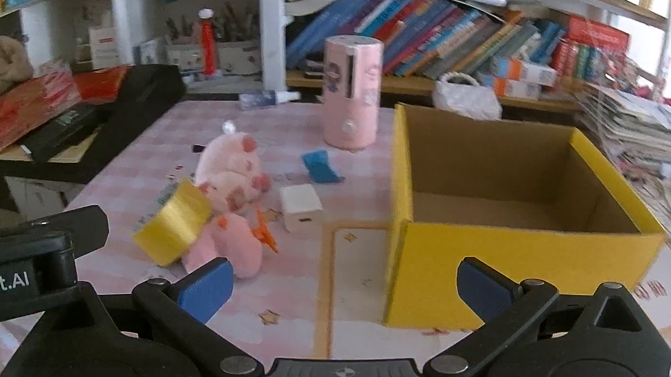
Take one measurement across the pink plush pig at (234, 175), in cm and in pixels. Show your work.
Real size ≈ 8.7 cm
Edges: (211, 141), (252, 201)
Size in pixels = sqrt((252 - 211)^2 + (201 - 141)^2) = 73 px
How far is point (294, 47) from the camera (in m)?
0.750
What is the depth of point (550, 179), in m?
0.425
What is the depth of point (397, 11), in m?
0.702
